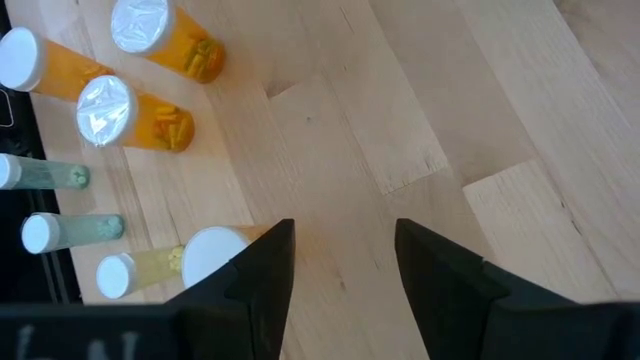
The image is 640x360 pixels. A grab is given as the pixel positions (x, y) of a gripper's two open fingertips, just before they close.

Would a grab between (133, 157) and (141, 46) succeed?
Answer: No

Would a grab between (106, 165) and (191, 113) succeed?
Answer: Yes

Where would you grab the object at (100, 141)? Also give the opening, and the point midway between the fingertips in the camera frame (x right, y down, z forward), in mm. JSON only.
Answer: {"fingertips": [[126, 71], [153, 174]], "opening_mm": 81, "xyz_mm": [-128, -42, 228]}

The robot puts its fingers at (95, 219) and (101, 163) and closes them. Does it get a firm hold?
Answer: No

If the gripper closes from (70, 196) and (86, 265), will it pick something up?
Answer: Yes

